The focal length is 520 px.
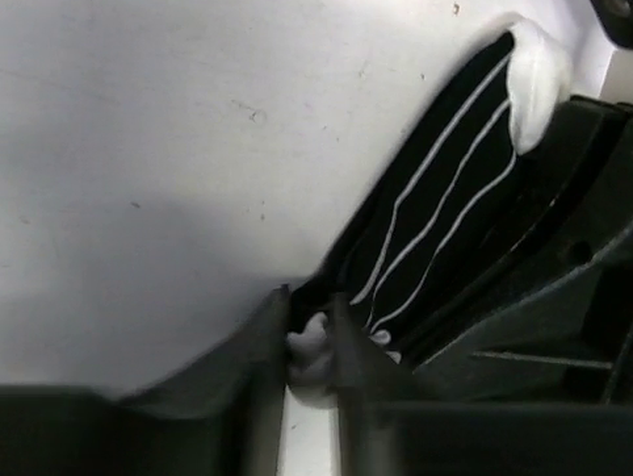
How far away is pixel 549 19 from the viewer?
185mm

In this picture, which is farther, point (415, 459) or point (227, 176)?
point (227, 176)

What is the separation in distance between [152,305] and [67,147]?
0.142ft

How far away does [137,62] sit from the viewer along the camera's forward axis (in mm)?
107

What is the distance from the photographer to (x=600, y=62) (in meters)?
0.217

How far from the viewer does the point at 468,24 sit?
0.161 metres

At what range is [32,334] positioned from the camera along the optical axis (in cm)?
11.3

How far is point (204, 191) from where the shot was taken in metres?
0.126

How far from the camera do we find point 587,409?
0.110ft

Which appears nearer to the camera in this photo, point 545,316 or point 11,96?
point 11,96

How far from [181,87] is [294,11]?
0.034m

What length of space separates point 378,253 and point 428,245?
0.019 metres

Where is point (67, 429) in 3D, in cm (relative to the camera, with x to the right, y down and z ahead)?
(-1.6, 1.2, 3.3)

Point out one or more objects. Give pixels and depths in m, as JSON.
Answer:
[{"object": "black sock", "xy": [439, 217], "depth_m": 0.171}]

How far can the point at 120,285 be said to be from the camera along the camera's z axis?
12.1 cm

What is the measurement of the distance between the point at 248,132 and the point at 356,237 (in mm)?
53

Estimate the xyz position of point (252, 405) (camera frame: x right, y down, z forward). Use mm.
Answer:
(-10, 25, 78)

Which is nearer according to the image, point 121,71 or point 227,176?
point 121,71
